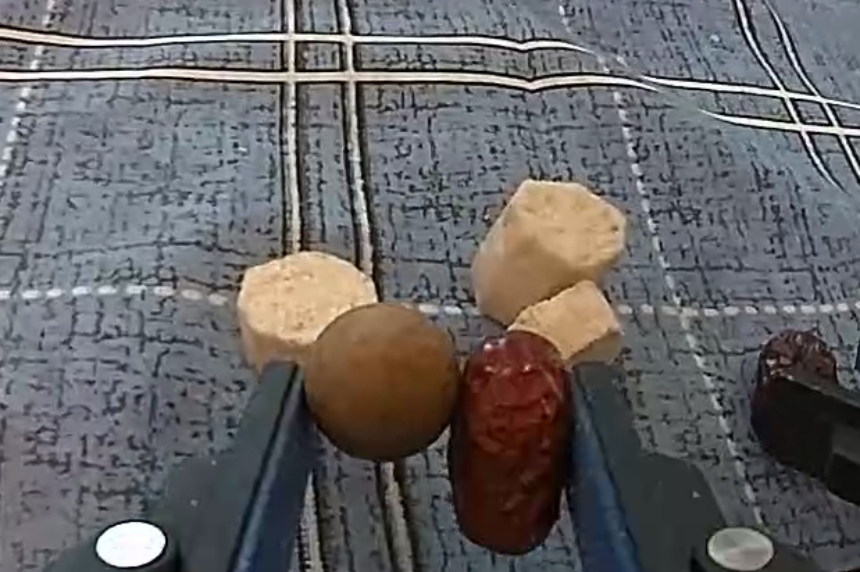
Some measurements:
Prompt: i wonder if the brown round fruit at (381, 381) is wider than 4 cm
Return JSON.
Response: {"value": false}

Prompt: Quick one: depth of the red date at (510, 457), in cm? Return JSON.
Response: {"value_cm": 10.6}

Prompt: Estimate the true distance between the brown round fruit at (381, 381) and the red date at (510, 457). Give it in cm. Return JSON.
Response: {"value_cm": 1.9}

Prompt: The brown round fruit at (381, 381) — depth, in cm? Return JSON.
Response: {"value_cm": 10.8}

